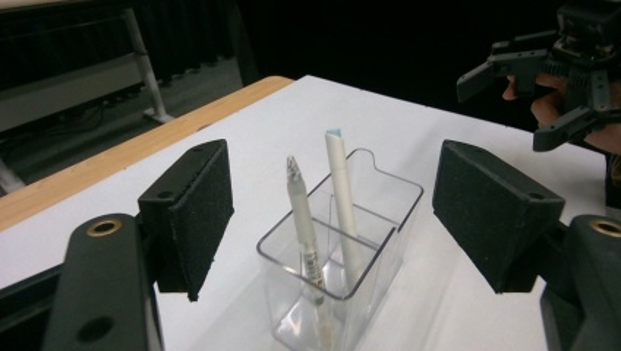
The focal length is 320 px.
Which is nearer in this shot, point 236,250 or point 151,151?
point 236,250

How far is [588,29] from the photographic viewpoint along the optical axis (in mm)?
250

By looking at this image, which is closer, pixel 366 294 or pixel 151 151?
pixel 366 294

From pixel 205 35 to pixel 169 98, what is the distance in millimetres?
661

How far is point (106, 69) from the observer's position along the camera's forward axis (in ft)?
5.105

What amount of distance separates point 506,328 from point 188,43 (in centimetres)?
259.2

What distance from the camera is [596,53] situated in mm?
258

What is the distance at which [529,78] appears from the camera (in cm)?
31.1

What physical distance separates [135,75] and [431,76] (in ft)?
5.027

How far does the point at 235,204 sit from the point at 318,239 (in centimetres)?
17.0

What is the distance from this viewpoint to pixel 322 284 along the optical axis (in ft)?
0.694

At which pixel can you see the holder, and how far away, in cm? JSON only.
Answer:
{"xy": [369, 220], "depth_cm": 23.1}

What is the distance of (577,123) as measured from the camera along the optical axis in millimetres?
237

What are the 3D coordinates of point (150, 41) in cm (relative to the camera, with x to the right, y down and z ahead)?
(-107.6, -90.1, 211.8)

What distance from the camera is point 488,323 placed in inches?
9.76

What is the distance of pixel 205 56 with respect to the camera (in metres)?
2.501

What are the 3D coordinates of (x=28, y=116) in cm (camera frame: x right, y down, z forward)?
(-124.5, -26.3, 139.2)

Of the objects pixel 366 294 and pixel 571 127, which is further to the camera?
pixel 571 127
